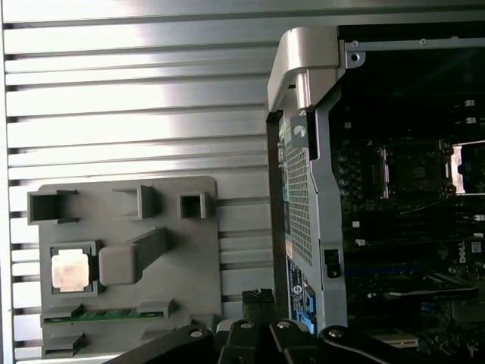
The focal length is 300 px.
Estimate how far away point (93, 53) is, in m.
0.38
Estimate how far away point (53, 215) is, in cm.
36.2
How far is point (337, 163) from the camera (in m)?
0.36
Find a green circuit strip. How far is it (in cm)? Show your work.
Location: (88, 316)
Endpoints: (46, 318), (162, 312)
Size in the image = √((162 − 46)² + (318 − 312)²) = 116 px
Real size ≈ 13.3 cm
Distance = focal length × real size ÷ size in the image = 300 × 13.3 ÷ 116 = 34.4 cm
